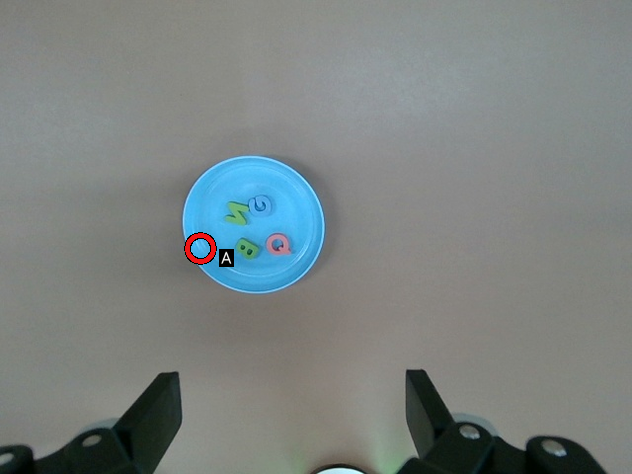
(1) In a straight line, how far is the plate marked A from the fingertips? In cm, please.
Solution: I'd put it at 42.2 cm.
